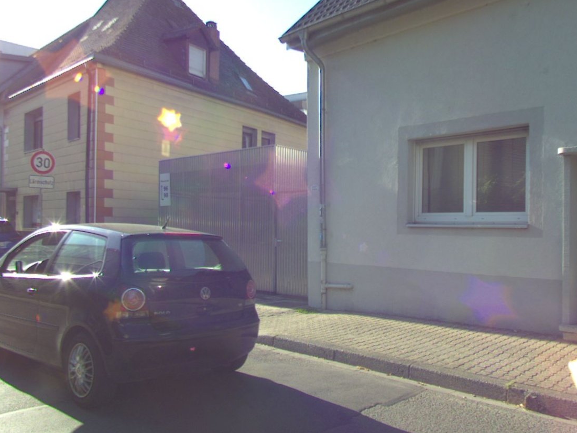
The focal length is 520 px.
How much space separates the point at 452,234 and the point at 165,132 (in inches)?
503

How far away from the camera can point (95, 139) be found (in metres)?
15.6

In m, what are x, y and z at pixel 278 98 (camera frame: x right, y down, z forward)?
(-0.43, -5.37, 24.56)

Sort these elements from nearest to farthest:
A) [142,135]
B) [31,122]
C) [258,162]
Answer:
[258,162]
[142,135]
[31,122]

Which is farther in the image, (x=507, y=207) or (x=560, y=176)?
(x=507, y=207)

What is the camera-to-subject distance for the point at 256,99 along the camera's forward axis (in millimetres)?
21575

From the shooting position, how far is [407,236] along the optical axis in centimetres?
778

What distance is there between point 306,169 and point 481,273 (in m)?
5.30

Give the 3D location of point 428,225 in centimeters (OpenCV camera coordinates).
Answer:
(205, 12, 753)

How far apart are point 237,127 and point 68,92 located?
630 cm

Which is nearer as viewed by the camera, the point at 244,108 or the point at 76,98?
the point at 76,98

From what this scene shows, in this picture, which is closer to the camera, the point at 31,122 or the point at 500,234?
the point at 500,234

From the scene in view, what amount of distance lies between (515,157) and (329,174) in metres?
3.02

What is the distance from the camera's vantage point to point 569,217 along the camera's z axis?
6.02 metres

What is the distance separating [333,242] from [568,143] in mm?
4027

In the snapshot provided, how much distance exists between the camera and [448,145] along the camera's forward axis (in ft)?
26.4

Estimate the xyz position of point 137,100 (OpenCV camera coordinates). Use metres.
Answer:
(-4.76, -3.57, 16.91)

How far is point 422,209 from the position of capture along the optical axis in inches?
299

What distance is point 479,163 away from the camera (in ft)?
24.1

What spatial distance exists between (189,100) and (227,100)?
206cm

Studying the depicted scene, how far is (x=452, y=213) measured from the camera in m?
7.23

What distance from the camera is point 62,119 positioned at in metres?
17.2

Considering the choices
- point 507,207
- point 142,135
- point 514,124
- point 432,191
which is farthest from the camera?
point 142,135
